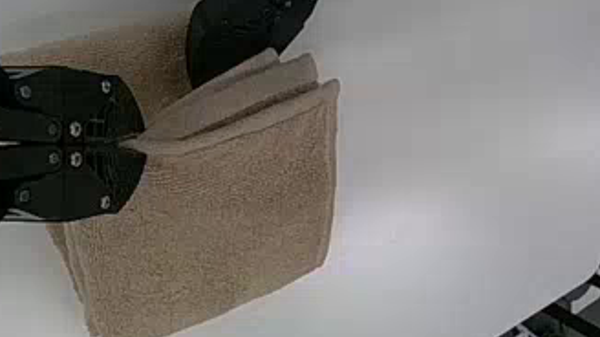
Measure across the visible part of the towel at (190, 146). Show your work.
True span ≈ 21.7 cm
Endpoints: (156, 26), (235, 306)
Span in the image = √((235 - 156)² + (306 - 26)²) = 291 px
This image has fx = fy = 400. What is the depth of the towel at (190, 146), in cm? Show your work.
Depth = focal length · true span / span in the image = 400 · 21.7 / 291 = 29.8 cm
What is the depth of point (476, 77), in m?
0.397
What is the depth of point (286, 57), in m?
0.317
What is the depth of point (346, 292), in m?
0.388
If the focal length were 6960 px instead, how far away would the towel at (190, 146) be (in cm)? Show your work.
Depth = focal length · true span / span in the image = 6960 · 21.7 / 291 = 519.0 cm
